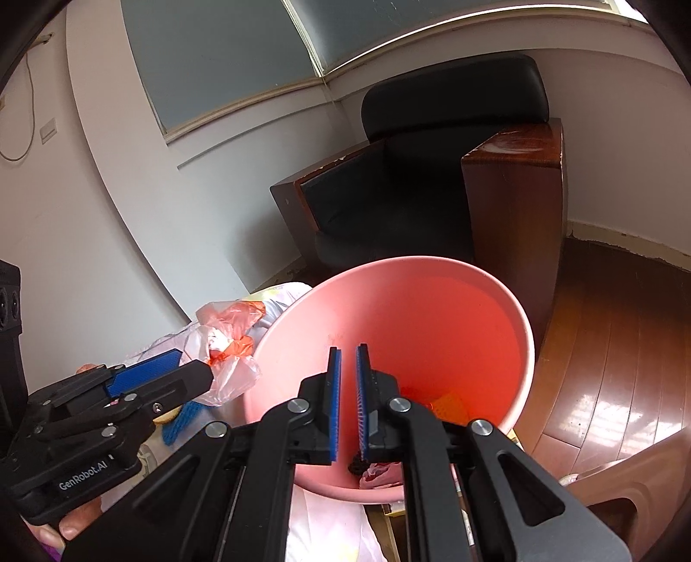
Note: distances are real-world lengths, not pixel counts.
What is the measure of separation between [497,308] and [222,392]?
20.8 cm

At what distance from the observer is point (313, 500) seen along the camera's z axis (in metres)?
0.17

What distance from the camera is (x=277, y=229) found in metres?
1.37

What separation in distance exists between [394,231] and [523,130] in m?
0.47

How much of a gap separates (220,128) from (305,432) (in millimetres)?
1338

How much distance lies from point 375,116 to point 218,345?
118.8cm

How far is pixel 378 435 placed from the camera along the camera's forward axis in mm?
71

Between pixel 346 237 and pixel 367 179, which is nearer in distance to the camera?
pixel 346 237

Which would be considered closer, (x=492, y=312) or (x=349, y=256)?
(x=492, y=312)

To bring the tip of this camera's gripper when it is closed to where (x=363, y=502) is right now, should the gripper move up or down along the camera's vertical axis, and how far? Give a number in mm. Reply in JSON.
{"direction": "down", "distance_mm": 75}

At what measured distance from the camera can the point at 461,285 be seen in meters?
0.23

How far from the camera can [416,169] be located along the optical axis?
3.093 feet

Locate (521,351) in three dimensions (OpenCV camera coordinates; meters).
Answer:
(0.115, 0.043, 0.143)

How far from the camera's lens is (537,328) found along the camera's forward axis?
1.561 feet

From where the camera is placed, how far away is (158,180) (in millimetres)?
739

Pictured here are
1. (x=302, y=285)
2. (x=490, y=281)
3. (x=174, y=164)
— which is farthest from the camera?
(x=174, y=164)

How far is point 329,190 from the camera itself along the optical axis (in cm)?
88.6

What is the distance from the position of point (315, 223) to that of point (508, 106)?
0.79 metres

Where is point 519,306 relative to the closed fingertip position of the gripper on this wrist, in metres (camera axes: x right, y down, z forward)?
(0.123, -0.021, 0.032)

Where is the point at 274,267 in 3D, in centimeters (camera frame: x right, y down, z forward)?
(-39.7, -9.3, 142.1)

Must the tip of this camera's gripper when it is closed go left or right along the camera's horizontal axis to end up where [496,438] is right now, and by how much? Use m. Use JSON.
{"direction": "right", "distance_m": 0.043}

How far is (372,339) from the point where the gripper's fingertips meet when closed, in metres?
0.19

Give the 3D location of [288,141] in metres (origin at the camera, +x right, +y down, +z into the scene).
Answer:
(-0.313, -0.770, 1.260)

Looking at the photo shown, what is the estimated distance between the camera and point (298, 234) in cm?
98.4

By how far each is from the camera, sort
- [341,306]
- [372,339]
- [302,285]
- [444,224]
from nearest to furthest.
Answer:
1. [341,306]
2. [372,339]
3. [302,285]
4. [444,224]

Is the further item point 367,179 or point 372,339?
point 367,179

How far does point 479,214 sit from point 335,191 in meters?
0.58
